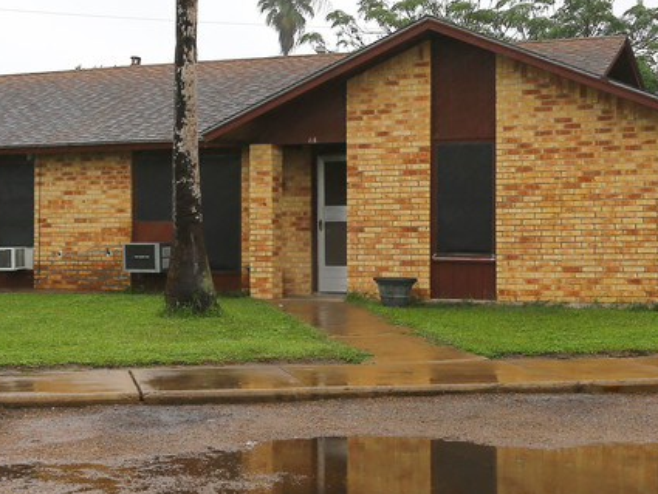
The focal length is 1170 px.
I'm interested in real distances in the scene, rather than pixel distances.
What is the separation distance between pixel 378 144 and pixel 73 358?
792cm

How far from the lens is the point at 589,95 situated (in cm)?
1736

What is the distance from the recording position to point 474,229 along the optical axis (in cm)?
1804

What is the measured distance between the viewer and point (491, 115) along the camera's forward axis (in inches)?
702

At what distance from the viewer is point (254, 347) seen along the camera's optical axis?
1267cm

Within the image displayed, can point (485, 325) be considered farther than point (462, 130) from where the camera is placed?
No

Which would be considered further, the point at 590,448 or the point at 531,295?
the point at 531,295

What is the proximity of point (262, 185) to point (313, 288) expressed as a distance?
221cm

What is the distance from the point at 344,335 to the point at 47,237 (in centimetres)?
918

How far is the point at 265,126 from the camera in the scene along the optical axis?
62.5 feet

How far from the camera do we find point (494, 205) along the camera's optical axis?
1788cm

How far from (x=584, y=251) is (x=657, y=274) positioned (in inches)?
41.1

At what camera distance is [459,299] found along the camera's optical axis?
18.1 m

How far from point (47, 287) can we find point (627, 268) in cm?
1050

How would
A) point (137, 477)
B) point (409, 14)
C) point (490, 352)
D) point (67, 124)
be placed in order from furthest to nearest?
1. point (409, 14)
2. point (67, 124)
3. point (490, 352)
4. point (137, 477)

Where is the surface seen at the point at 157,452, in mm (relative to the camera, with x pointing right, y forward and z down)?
(-1177, 8081, 1398)

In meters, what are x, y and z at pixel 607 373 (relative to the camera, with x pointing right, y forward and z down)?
(2.62, 11.43, 1.18)

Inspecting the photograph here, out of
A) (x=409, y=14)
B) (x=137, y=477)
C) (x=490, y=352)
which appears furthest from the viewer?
(x=409, y=14)

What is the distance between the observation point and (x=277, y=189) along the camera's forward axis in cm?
1935

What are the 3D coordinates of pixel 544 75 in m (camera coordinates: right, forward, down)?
(3.17, 17.49, -2.55)

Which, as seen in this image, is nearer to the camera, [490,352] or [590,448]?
[590,448]

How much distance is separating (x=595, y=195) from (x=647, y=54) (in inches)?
1465

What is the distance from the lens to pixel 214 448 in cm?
826
